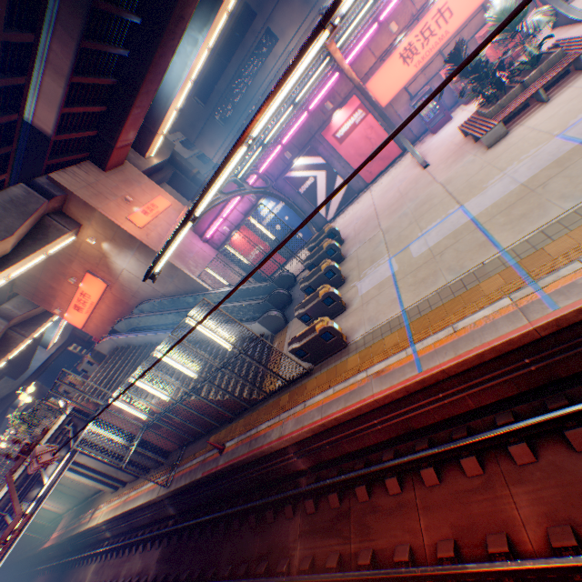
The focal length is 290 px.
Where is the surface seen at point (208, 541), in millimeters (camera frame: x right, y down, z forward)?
(-3297, 10035, 11656)

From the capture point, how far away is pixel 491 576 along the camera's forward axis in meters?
4.98

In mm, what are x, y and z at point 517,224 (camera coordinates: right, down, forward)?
(6040, -1779, 7746)

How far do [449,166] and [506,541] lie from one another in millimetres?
12616

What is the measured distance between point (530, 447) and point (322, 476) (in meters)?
5.85

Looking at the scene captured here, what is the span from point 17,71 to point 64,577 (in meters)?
33.5

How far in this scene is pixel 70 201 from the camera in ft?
58.5

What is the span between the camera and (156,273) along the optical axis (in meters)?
8.23

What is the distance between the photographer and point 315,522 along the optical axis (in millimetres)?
8453

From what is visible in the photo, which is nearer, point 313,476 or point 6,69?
point 313,476

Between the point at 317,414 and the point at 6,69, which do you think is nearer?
the point at 317,414

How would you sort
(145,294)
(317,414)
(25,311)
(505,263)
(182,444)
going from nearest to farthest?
(505,263), (317,414), (182,444), (145,294), (25,311)

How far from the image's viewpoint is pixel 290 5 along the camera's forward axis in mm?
29531

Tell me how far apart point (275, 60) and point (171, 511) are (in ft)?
135

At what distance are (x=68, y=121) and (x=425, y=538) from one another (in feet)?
77.4

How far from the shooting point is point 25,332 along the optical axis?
25219mm

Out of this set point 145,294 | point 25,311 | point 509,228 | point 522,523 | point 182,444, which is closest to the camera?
point 522,523

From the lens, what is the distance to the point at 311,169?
18812mm

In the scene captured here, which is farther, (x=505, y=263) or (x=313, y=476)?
(x=313, y=476)

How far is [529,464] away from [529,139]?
9.71 m

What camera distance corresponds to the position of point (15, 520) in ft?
20.4

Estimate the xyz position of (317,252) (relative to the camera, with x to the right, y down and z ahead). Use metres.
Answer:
(1.41, -2.03, 15.28)

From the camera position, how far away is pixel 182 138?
144 feet
